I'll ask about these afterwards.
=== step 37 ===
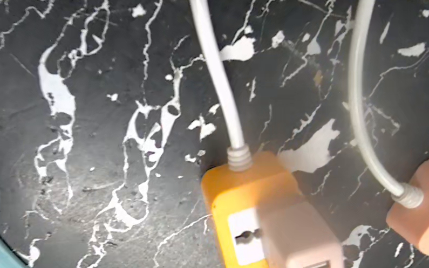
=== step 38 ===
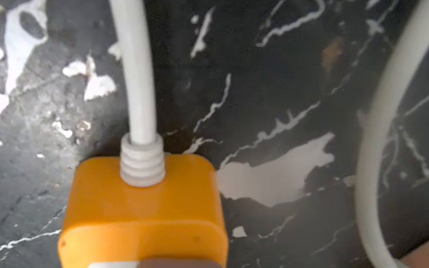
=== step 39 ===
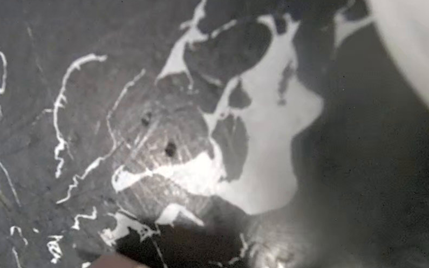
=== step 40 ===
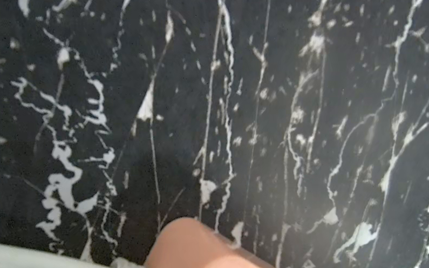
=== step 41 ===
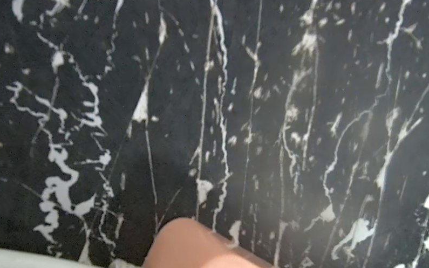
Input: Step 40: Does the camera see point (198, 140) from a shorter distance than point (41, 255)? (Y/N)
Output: N.
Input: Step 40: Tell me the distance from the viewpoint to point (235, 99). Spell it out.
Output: One hundred twenty-two millimetres.
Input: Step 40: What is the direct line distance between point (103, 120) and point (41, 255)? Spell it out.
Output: Forty-one millimetres.
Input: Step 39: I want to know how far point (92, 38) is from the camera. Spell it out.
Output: Eighty-eight millimetres.
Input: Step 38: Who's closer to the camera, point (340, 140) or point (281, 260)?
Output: Point (340, 140).
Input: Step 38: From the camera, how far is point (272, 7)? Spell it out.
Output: One hundred six millimetres.
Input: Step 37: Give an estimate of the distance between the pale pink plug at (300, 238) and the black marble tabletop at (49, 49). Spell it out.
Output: One hundred fifty-three millimetres.
